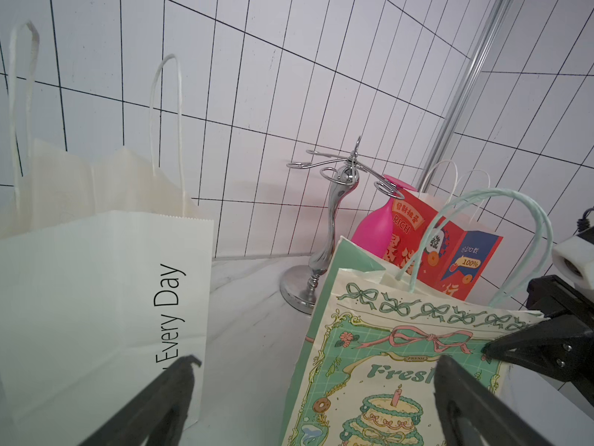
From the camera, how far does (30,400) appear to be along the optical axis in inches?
6.85

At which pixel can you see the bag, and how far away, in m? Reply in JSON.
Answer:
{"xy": [390, 385], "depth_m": 0.218}

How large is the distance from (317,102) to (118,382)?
56.5 centimetres

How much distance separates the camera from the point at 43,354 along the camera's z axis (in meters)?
0.168

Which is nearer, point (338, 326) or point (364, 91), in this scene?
point (338, 326)

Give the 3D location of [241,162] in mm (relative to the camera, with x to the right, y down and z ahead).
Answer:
(-122, -127, 564)

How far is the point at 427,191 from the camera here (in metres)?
0.845

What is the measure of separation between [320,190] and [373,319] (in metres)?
0.524

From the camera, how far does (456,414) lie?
0.071m

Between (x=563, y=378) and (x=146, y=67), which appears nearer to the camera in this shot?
(x=563, y=378)

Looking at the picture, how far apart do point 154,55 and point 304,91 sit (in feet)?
0.932

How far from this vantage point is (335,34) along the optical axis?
1.727ft

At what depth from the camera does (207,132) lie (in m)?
0.509

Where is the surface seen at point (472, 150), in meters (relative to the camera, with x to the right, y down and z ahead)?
(0.519, -0.199, 0.723)

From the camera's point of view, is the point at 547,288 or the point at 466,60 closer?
the point at 547,288

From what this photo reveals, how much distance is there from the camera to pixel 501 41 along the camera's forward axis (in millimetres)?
670

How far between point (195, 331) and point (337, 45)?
57.2 centimetres

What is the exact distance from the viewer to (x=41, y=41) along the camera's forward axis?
0.363m
